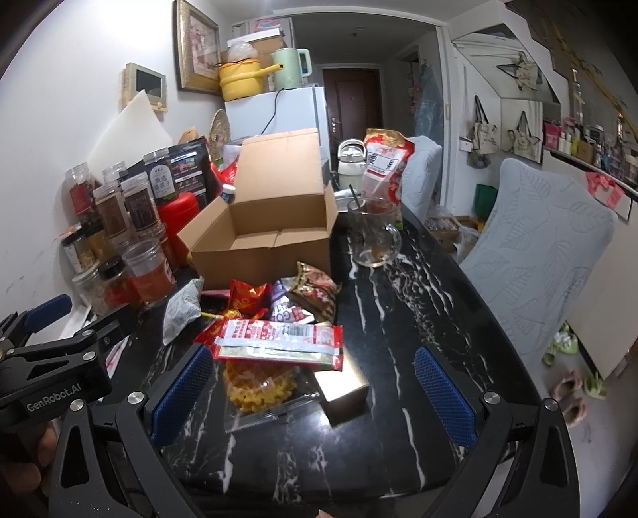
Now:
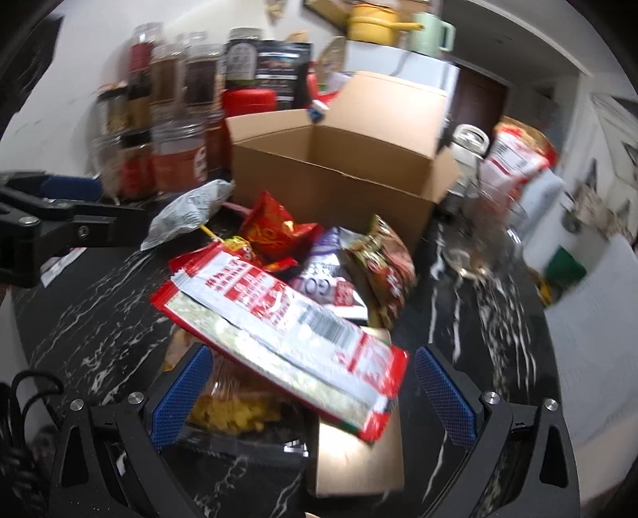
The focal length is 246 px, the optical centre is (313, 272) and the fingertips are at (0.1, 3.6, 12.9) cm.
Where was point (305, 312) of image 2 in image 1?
[283, 328]
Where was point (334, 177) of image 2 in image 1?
[264, 250]
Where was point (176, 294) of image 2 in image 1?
[220, 348]
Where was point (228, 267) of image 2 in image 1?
[237, 326]
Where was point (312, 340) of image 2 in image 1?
[292, 338]
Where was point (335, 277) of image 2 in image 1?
[290, 307]
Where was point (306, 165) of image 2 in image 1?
[244, 250]
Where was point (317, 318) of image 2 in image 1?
[290, 328]
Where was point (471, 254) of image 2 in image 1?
[373, 249]
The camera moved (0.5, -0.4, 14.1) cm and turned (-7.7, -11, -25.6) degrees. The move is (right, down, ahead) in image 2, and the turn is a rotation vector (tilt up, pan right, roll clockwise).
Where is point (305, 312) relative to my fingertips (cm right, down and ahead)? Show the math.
Match in image 1: (283, 328)
Lens distortion: small
With the camera's turn undone = (283, 328) rotated by (7.7, 11, 25.6) degrees = (316, 287)
Parallax in y = 287 − 312 = -25 px
Pixels from centre = 287 − 272 = 15 px
Depth = (focal length × move down − pixels from centre × move ahead) ÷ parallax = (246 × (-0.4) − 15 × 14.1) ÷ (-25) = (-98.4 − 211.5) ÷ (-25) = -309.9 ÷ (-25) = 12.4 cm
Right of the camera = (x − centre x) × depth ÷ focal length = (305 − 313) × 12.4 ÷ 246 = -0.4 cm
Down from the camera = (y − centre y) × depth ÷ focal length = (312 − 272) × 12.4 ÷ 246 = 2.0 cm
Offset = (right, down, depth) − fingertips = (-0.4, 2.0, 12.4) − (0.1, 3.6, 12.9) = (-0.5, -1.6, -0.5) cm
Between the fingers? maybe
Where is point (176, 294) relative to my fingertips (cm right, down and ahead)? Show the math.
Match in image 1: (220, 348)
Lens distortion: large, but it mostly cancels out here
With the camera's turn undone = (220, 348) rotated by (7.7, 11, 25.6) degrees = (256, 277)
Parallax in x = 256 − 176 = 80 px
Pixels from centre = 256 − 313 = -57 px
Depth = (focal length × move right − pixels from centre × move ahead) ÷ parallax = (246 × 0.5 − (-57) × 14.1) ÷ 80 = (123 − (-803.7)) ÷ 80 = 926.7 ÷ 80 = 11.6 cm
Right of the camera ≈ -7.3 cm
Down from the camera ≈ 1.2 cm
Offset = (right, down, depth) − fingertips = (-7.3, 1.2, 11.6) − (0.1, 3.6, 12.9) = (-7.4, -2.4, -1.3) cm
Between the fingers? no
